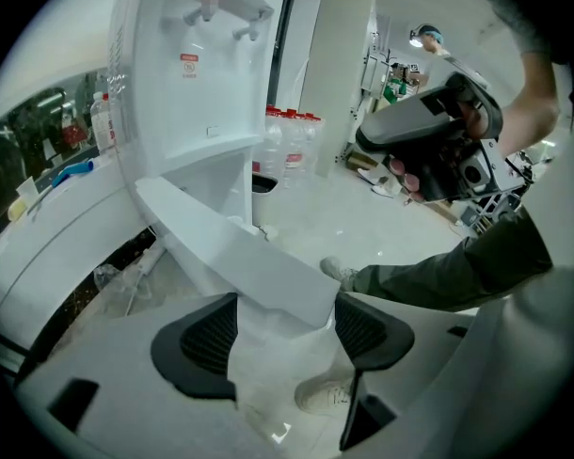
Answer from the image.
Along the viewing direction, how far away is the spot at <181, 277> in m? 0.432
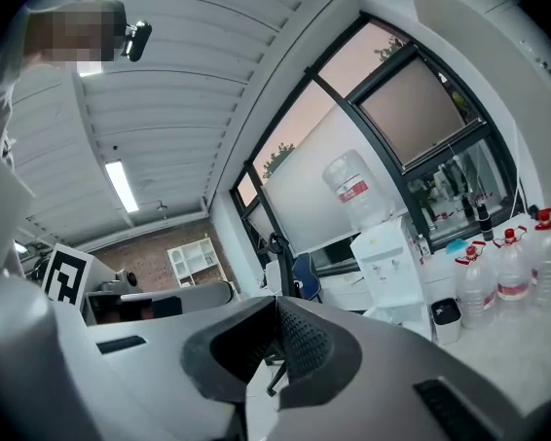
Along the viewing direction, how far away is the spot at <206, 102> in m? 1.462
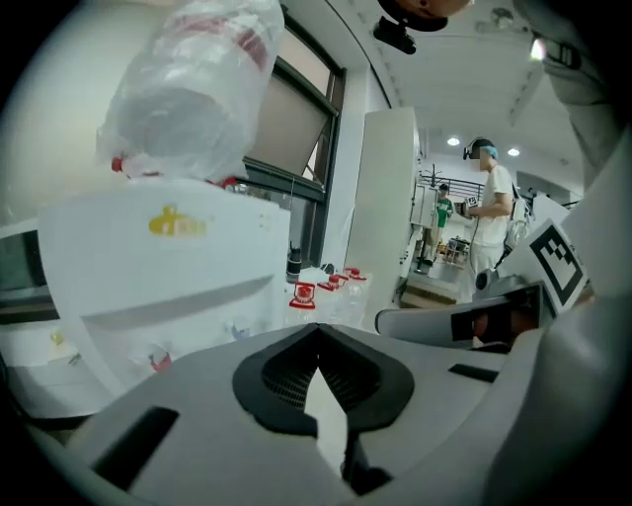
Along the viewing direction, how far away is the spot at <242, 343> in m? 0.075
